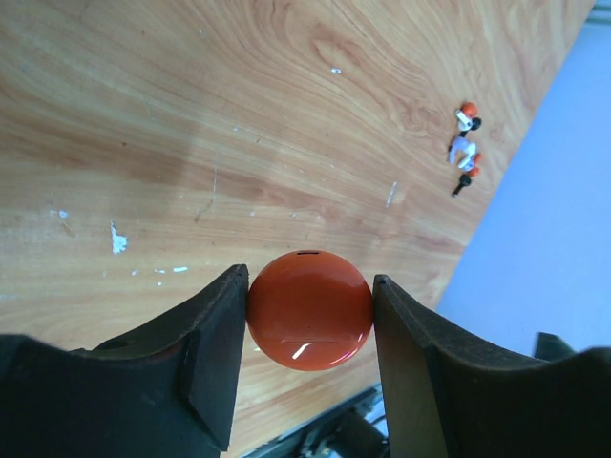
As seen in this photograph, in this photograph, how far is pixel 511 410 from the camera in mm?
50

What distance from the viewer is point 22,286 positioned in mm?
152

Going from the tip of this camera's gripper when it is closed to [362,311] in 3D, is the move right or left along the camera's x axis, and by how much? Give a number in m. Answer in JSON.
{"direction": "right", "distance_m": 0.019}

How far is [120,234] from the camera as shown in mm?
174

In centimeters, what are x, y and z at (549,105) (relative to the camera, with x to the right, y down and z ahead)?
(45.1, -24.0, 69.7)

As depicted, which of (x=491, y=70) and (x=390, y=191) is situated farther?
(x=491, y=70)

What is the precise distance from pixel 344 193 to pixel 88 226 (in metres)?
0.186

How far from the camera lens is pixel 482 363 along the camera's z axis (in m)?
0.063

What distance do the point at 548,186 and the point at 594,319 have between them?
245 millimetres

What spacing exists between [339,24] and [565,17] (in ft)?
1.597

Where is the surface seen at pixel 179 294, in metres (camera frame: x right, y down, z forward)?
(-0.077, 0.036, 0.217)

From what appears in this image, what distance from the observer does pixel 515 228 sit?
715 millimetres

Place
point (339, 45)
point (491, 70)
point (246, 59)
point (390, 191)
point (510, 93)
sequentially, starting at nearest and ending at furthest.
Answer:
point (246, 59) → point (339, 45) → point (390, 191) → point (491, 70) → point (510, 93)

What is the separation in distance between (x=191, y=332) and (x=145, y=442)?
0.024m

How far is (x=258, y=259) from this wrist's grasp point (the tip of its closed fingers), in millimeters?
112

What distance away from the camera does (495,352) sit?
7.3 centimetres

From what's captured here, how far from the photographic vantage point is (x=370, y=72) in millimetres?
257

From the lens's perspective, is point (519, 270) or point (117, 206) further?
point (519, 270)

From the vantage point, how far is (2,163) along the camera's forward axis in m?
0.129

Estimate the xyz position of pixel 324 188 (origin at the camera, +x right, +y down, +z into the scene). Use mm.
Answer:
(9, -32, 276)

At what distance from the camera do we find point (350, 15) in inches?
8.64

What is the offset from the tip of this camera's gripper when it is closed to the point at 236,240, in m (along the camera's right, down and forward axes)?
(-0.046, -0.013, 0.083)

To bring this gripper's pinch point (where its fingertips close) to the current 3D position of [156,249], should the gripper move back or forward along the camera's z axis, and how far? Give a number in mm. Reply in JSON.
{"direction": "forward", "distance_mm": 42}

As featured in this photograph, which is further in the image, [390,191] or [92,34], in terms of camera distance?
[390,191]

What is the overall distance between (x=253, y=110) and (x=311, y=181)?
7.7 cm

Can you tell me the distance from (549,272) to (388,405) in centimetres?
69.6

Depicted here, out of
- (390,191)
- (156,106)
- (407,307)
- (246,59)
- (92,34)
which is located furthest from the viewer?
(390,191)
